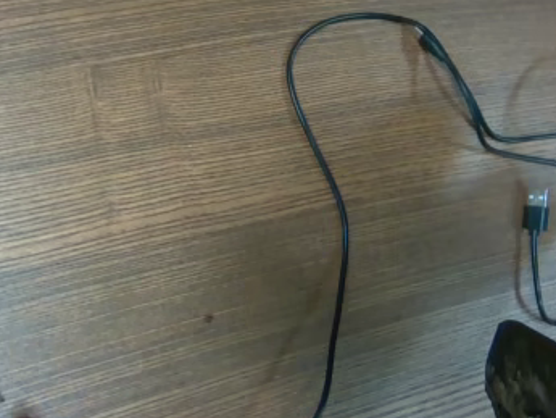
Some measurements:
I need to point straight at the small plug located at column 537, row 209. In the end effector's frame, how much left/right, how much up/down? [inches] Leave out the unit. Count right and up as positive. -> (7.8, -4.6)
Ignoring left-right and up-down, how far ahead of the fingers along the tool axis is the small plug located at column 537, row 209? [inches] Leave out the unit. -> 9.2
